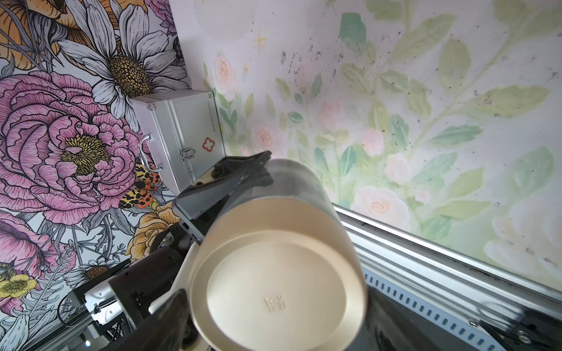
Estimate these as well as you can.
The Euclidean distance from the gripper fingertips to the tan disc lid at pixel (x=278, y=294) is 0.015 m.
